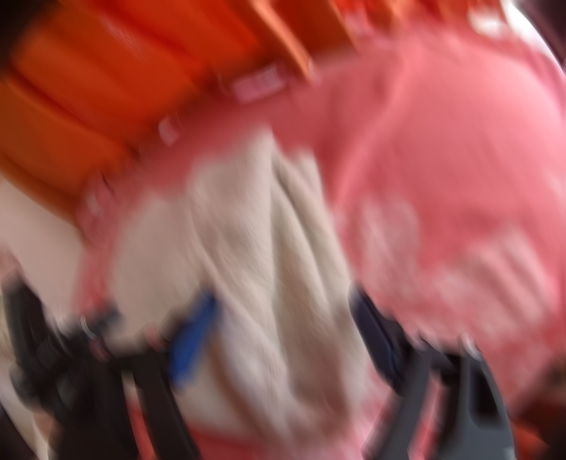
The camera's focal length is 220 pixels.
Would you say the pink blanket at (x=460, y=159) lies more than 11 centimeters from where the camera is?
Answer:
yes
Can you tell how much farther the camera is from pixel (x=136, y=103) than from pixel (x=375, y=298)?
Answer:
25.9 centimeters behind.
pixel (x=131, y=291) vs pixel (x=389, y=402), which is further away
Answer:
Farther: pixel (x=131, y=291)
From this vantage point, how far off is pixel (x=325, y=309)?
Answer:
Its depth is about 11.9 centimeters.
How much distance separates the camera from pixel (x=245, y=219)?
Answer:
14.4 centimeters, roughly.
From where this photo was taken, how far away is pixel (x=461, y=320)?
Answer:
Depth: 10.6 centimeters.
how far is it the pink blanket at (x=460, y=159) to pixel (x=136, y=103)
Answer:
Looks like 68.2 centimeters.
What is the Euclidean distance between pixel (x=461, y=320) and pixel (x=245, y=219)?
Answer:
Best guess: 16.9 centimeters.
